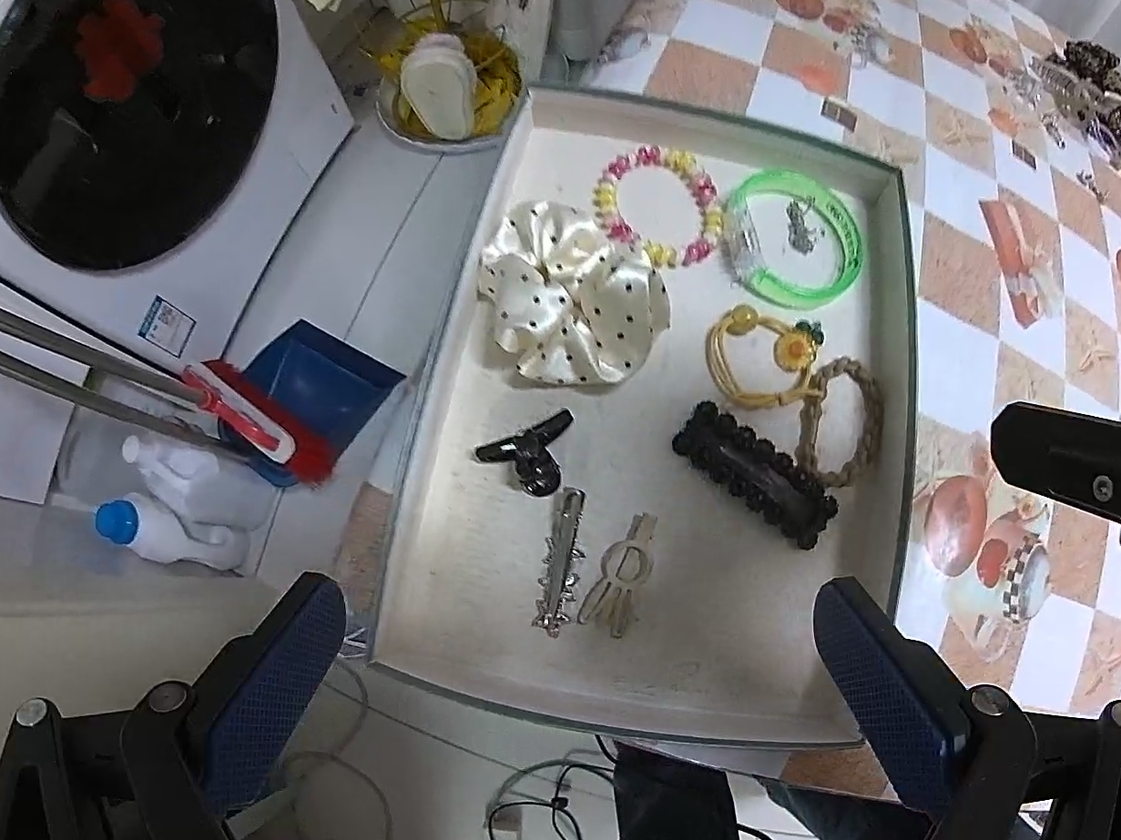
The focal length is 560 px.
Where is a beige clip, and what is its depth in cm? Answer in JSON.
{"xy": [626, 583], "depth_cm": 23.2}
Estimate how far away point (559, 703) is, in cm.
21.1
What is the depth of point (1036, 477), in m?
0.09
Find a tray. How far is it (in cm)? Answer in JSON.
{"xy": [903, 360], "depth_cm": 23.4}
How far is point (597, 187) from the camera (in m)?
0.28
